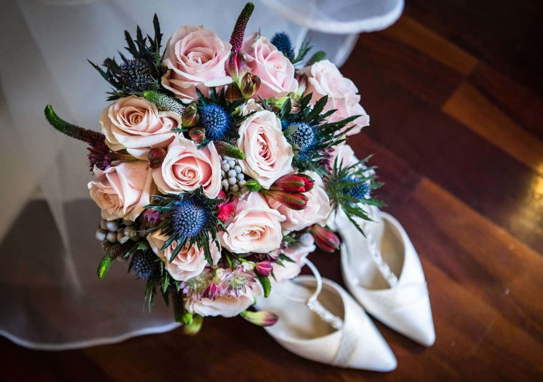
the white bridal shoe @ x=326, y=325 depth (inches): 25.9
the pink rose @ x=137, y=126 observed depth (inches): 15.3
the sea holly thistle @ x=136, y=65 depth from viewpoint (inches): 16.5
the point at x=303, y=158 z distance from camera (inches): 17.0
the point at x=537, y=66 distance to camera (inches): 30.3
greater camera distance (the point at x=465, y=293, the point at x=30, y=97): point at x=465, y=293
straight-line distance the white bridal shoe @ x=326, y=325 to the pink rose @ x=137, y=126 (inches): 14.5
